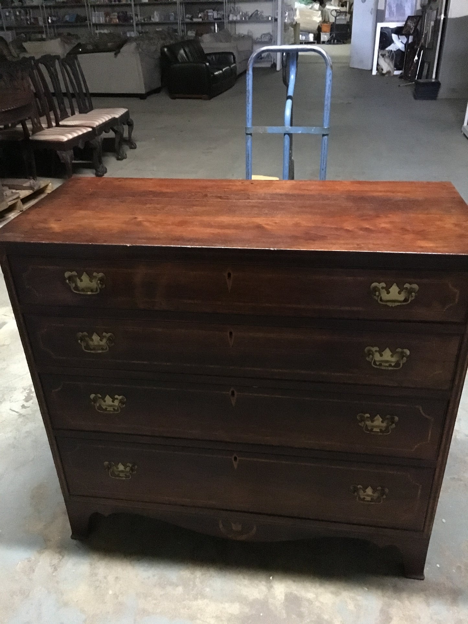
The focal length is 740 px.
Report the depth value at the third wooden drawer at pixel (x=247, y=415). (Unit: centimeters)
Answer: Roughly 186 centimeters.
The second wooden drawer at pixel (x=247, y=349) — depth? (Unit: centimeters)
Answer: Somewhere near 178 centimeters.
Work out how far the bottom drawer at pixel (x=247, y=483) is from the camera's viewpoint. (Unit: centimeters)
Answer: Its depth is about 195 centimeters.
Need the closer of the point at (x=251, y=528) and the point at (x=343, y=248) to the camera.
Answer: That's the point at (x=343, y=248).
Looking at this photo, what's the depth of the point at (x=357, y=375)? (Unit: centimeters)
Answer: About 176 centimeters from the camera.
